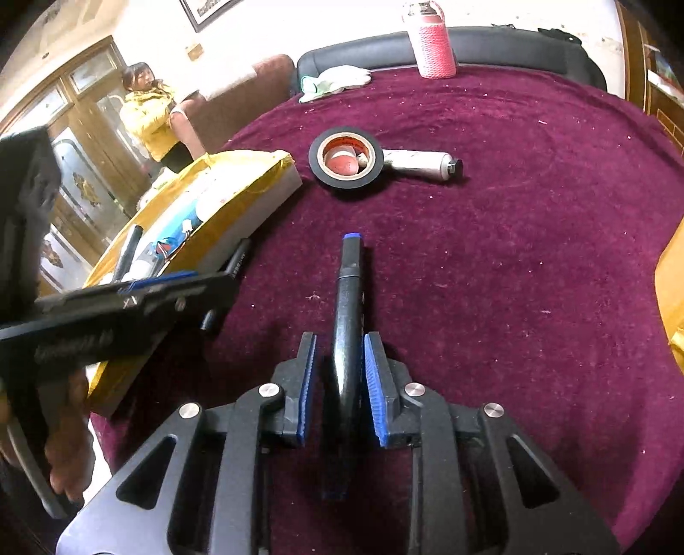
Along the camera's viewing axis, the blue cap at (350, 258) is 5.9 inches out.
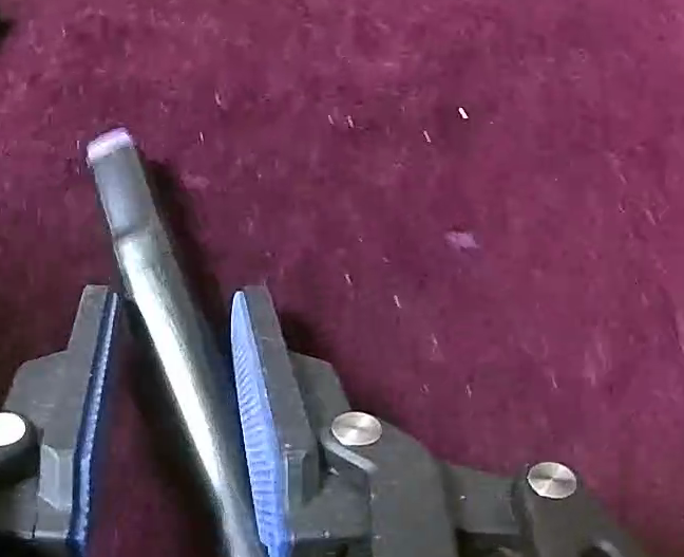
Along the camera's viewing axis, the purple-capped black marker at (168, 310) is 4.8 inches out.
